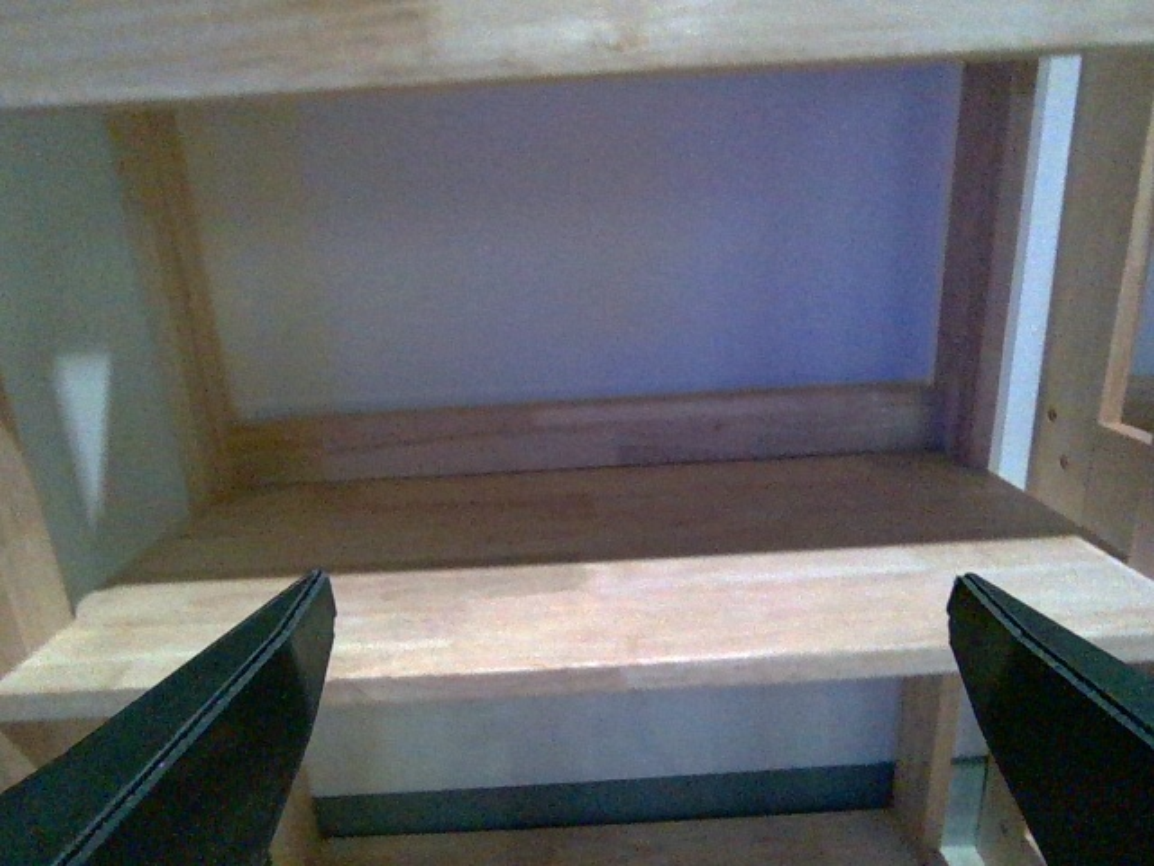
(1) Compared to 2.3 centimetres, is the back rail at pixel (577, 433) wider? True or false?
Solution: true
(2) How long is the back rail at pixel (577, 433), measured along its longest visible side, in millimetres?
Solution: 606 millimetres
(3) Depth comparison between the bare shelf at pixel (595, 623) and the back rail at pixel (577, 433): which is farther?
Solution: the back rail
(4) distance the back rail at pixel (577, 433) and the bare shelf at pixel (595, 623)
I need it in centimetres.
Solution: 24.8 centimetres
